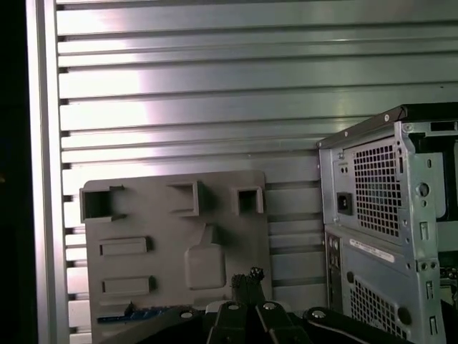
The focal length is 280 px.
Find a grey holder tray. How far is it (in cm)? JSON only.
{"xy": [165, 216], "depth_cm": 33.8}
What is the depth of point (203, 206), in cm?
33.8
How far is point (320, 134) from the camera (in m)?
0.353
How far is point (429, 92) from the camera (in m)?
0.360
